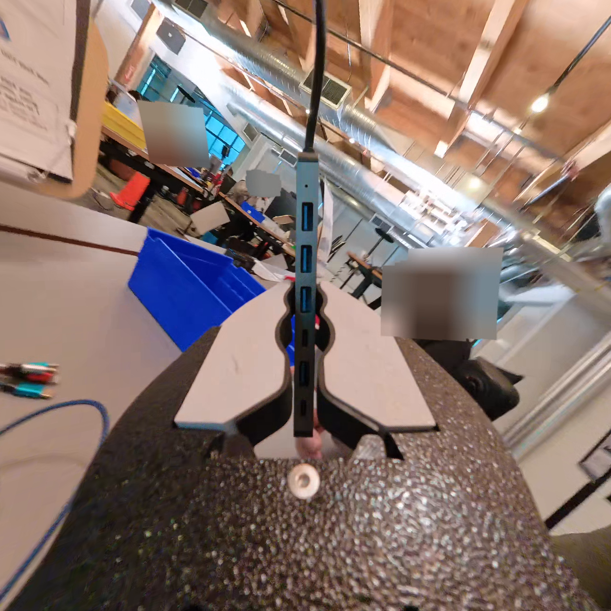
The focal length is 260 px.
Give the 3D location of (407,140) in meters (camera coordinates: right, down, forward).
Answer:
(1.343, -2.163, 3.366)

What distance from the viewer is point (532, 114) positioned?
2.72 meters

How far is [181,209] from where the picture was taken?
4.97 m

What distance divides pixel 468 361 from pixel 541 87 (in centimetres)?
374.4

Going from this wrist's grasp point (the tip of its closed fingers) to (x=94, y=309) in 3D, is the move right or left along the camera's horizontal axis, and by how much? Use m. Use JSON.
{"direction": "left", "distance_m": 0.269}

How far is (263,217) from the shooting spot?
11.655 ft

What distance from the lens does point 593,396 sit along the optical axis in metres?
2.67

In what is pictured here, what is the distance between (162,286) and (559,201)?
4.74 m

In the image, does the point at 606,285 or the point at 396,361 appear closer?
the point at 396,361

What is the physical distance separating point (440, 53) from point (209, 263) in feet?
12.79

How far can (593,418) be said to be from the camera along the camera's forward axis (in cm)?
257.0

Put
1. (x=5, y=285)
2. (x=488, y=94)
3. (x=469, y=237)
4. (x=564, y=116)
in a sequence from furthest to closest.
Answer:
(x=469, y=237) > (x=488, y=94) > (x=564, y=116) > (x=5, y=285)

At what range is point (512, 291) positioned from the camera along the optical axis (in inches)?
180.84

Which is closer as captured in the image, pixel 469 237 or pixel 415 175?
pixel 415 175

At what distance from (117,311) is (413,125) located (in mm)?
4780

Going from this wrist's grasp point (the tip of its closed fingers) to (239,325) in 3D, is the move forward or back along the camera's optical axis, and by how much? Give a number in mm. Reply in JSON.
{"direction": "back", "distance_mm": 49}

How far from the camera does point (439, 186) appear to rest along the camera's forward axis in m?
3.35

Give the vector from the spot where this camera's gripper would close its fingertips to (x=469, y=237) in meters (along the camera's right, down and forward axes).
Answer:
(2.633, -1.080, 3.971)

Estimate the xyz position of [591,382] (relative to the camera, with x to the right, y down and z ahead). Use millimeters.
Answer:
(2933, 791, 2626)

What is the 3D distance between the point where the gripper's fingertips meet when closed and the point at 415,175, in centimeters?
408.5

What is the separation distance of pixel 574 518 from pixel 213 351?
3223 millimetres

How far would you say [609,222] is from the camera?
85.29 inches

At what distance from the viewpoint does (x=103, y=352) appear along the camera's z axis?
28.1cm

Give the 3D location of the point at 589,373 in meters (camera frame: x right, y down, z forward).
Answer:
(3.016, 0.721, 2.722)

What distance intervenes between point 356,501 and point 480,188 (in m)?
4.09

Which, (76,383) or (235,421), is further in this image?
(76,383)

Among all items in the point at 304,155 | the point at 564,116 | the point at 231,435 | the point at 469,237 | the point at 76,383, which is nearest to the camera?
the point at 231,435
